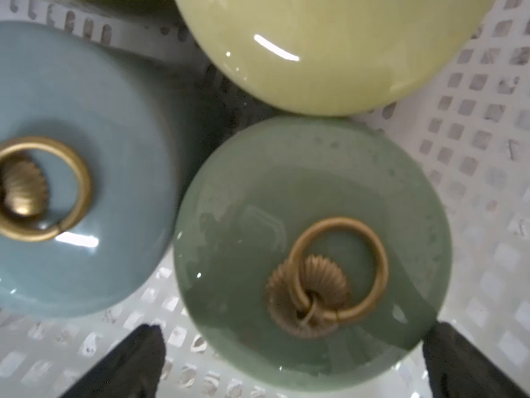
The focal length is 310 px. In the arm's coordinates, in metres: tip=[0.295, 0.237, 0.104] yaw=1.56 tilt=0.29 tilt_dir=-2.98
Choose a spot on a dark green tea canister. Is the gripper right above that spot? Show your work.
Dark green tea canister: pixel (309, 251)
Going straight down, the gripper lands at: (297, 340)
Gap right in the image ≈ 0.004 m
Gap up in the image ≈ 0.034 m
Image right, in the arm's axes = (cos(yaw), sin(yaw)) = (cos(1.56), sin(1.56)) = (0.011, 1.000)
Image up, in the arm's axes = (-sin(yaw), cos(yaw)) = (-1.000, 0.011)
Move = gap right · image right + gap up · image up = 0.004 · (0.011, 1.000) + 0.034 · (-1.000, 0.011) = (-0.034, 0.004) m
New position = tip + move = (0.295, 0.237) + (-0.034, 0.004) = (0.261, 0.241) m
Distance to move = √((-0.034)² + 0.004²) = 0.034 m
Lined up (within 0.02 m)? 0.034 ≥ 0.02, so no
